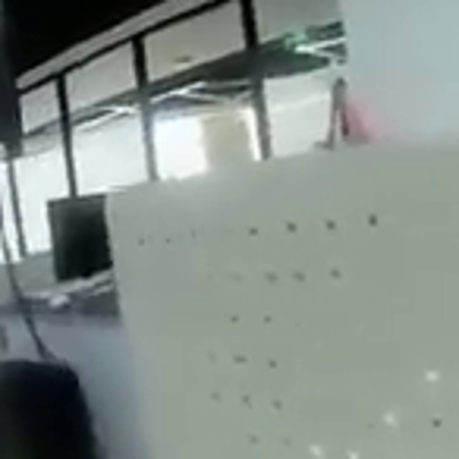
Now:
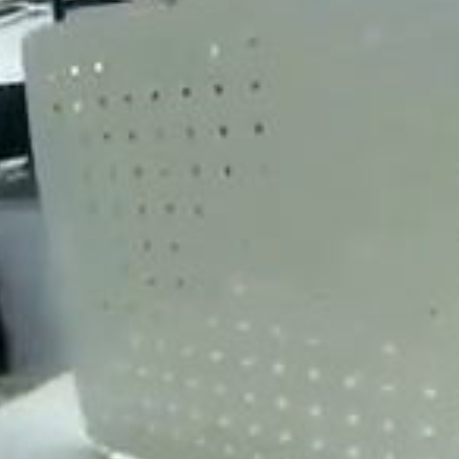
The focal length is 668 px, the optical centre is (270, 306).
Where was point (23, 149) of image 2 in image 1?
[116, 259]
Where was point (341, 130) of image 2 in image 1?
out of view
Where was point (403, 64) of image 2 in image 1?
out of view
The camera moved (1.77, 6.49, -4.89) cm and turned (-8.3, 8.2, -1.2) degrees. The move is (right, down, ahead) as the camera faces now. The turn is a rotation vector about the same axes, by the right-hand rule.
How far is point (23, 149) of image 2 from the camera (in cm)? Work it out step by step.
Same point in image 1: (116, 259)
Lens distortion: too large to triangulate
Depth: about 279.3 cm
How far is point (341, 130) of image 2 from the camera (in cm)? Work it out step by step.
Same point in image 1: out of view, so can't triangulate
Depth: about 35.7 cm
